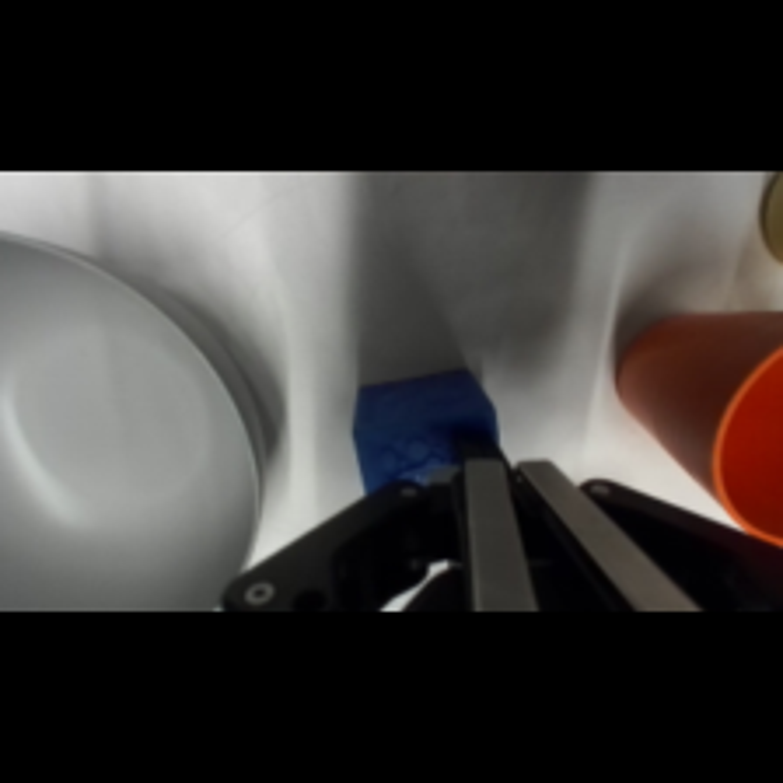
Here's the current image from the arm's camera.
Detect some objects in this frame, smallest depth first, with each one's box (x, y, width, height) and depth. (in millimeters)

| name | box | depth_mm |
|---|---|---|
| orange cup | [619, 315, 164, 230] | 144 |
| blue cube | [353, 371, 147, 122] | 162 |
| gray bowl | [0, 238, 262, 374] | 218 |

